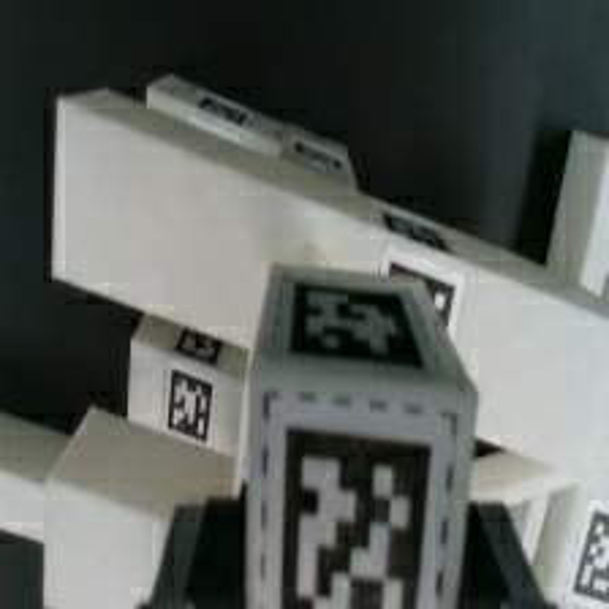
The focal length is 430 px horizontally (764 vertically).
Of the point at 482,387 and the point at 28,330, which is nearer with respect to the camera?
the point at 482,387

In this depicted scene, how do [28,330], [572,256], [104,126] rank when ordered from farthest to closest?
1. [28,330]
2. [572,256]
3. [104,126]

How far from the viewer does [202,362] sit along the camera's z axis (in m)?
0.207

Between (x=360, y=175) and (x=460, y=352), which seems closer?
(x=460, y=352)

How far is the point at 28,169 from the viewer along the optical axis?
223 mm

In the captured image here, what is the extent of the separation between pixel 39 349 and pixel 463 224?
23.5cm

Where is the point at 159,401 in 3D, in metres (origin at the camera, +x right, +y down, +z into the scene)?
(-0.073, 0.028, 0.209)

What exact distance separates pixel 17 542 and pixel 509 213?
30.3 cm

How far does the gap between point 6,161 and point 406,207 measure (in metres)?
0.208

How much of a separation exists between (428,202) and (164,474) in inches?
5.79

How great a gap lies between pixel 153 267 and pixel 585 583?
16.7 cm

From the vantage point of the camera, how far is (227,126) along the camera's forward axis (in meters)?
0.186

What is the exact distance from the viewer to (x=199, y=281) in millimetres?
124

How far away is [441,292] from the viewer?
0.127 meters

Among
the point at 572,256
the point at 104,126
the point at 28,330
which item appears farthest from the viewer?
the point at 28,330

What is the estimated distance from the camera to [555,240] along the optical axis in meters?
0.219

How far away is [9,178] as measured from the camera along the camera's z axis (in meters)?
0.224

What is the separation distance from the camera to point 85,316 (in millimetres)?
238

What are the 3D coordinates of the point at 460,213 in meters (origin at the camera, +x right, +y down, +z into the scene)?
(0.079, -0.025, 0.224)

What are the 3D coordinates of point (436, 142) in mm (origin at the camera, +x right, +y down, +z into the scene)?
(65, -45, 218)

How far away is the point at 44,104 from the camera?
0.218m

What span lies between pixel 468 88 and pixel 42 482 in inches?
9.69

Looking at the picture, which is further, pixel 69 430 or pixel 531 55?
pixel 69 430
